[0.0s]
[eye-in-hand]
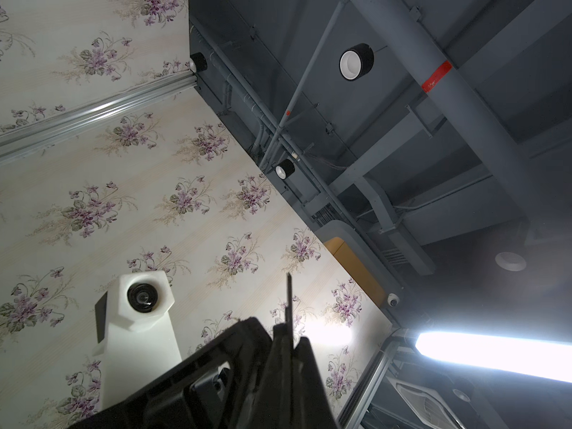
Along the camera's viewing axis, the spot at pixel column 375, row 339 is 0.77 meters out.
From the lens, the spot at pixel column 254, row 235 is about 0.76 meters away.
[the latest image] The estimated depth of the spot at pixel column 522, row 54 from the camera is 1.45 meters.
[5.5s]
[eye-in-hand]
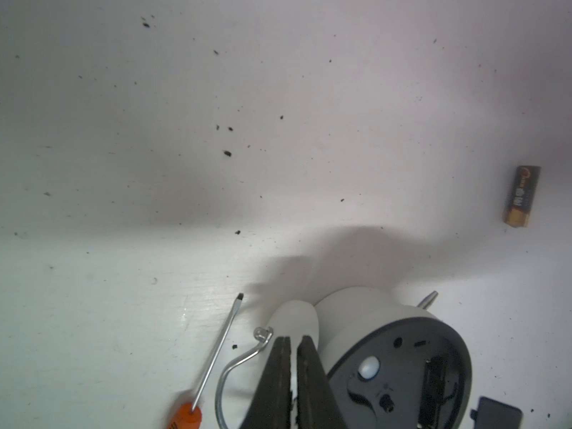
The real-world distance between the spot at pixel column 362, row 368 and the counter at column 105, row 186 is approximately 0.15 meters.
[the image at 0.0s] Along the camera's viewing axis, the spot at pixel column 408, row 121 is 1.79 meters out.
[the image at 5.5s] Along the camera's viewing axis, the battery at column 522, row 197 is 0.20 meters out.
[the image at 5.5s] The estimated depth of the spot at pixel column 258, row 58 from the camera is 0.13 meters.
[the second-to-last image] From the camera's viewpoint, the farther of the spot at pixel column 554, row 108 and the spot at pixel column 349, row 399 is the spot at pixel column 554, row 108.
